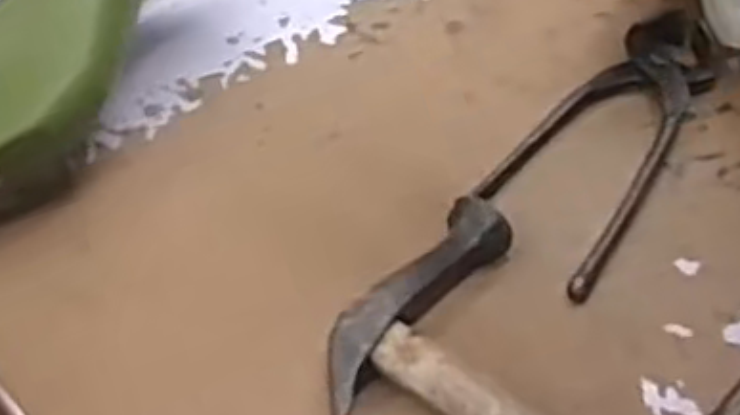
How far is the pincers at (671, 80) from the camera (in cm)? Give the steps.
Endpoints: (674, 9), (487, 200)
Real size ≈ 12.7 cm
Apparent size = √((674 − 487)² + (200 − 9)²) = 267 px
Focal length ≈ 1160 px
Depth = focal length × real size / apparent size = 1160 × 12.7 / 267 = 55.2 cm
